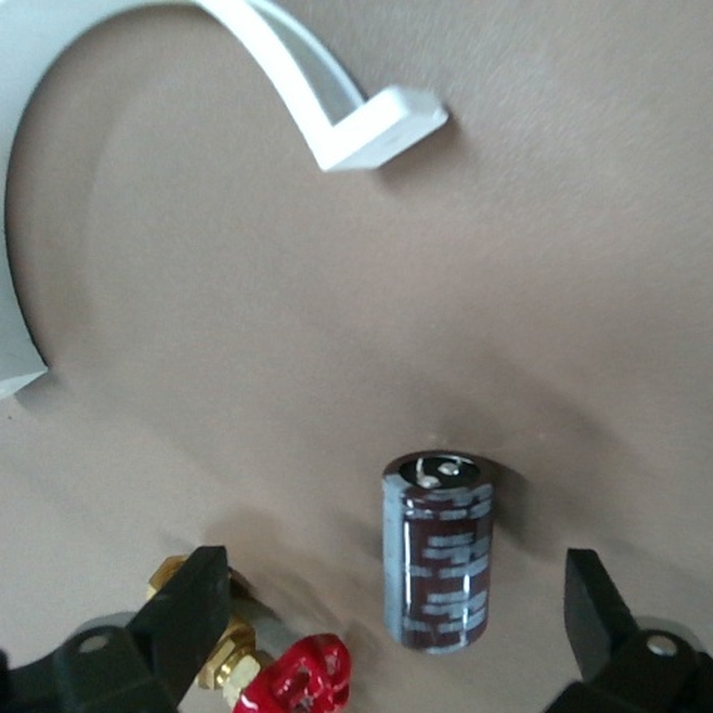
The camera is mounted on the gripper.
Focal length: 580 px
(1) Tell me how wide the dark brown cylindrical capacitor at 438,490 is.
Solution: 1.1 in.
(2) Tell me the actual length of the dark brown cylindrical capacitor at 438,490.
Solution: 2.0 in.
(3) What's the depth to the dark brown cylindrical capacitor at 438,490?
Solution: 5.7 in.
